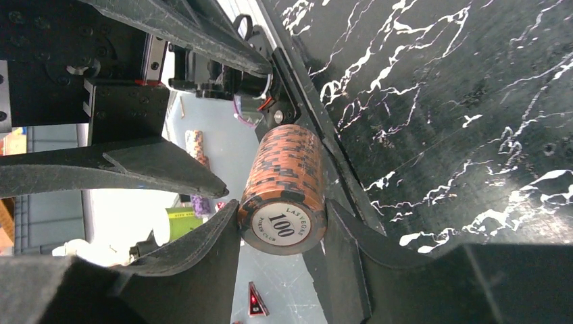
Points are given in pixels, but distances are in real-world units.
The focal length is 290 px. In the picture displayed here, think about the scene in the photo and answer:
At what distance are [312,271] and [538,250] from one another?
0.405 meters

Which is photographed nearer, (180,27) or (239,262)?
(180,27)

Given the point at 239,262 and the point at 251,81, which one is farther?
the point at 239,262

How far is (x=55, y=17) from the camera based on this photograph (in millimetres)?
138

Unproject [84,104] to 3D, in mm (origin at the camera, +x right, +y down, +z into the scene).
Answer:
(-123, -37, 177)

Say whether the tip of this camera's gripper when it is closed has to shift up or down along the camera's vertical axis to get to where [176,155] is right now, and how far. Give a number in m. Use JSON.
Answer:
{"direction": "up", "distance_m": 0.025}

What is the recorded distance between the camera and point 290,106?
1.419 ft

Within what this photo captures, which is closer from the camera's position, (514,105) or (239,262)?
(514,105)

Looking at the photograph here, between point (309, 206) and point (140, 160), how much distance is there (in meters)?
0.118

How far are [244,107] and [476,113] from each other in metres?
0.376

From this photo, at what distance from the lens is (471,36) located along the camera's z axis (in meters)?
0.243

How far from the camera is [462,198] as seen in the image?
254mm

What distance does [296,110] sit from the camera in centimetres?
42.4

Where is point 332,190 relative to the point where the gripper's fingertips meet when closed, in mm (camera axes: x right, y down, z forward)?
(60, 13, 231)

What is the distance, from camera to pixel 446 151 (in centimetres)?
26.3

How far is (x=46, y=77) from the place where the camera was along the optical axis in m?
0.156

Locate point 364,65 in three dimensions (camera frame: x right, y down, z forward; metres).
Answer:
(0.087, -0.112, 0.329)

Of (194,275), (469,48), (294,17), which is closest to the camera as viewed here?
(194,275)

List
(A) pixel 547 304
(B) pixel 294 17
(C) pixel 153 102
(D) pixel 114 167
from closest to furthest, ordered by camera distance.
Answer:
(A) pixel 547 304
(D) pixel 114 167
(C) pixel 153 102
(B) pixel 294 17

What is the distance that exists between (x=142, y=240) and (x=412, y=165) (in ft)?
3.310

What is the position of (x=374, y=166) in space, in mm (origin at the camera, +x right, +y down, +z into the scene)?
(97, 2, 325)

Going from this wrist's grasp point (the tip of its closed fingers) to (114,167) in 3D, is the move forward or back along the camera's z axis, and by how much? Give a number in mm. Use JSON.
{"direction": "forward", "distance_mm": 20}

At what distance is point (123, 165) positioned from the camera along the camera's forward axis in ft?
0.559

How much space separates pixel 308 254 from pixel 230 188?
255 millimetres

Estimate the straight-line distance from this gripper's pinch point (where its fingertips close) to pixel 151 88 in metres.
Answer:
0.121

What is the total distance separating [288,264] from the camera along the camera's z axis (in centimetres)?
45.8

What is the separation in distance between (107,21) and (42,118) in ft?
0.220
